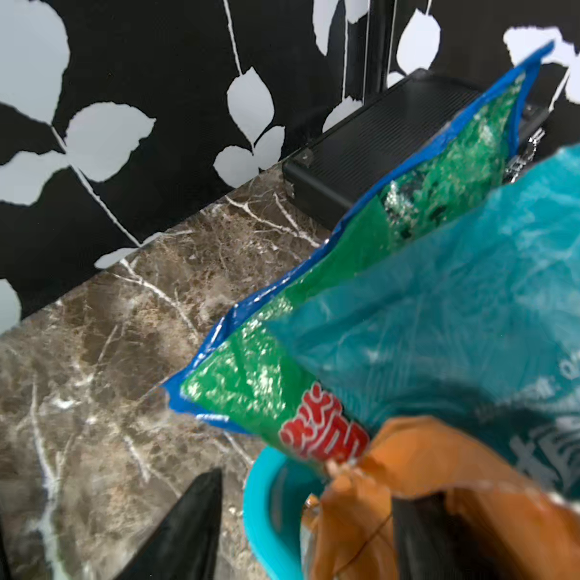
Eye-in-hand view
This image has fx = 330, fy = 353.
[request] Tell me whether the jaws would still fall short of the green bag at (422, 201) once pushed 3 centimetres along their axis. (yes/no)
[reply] yes
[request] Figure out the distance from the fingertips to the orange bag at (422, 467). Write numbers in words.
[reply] four centimetres
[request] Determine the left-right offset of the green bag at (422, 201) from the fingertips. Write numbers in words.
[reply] four centimetres right
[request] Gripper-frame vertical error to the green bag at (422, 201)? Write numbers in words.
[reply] six centimetres up
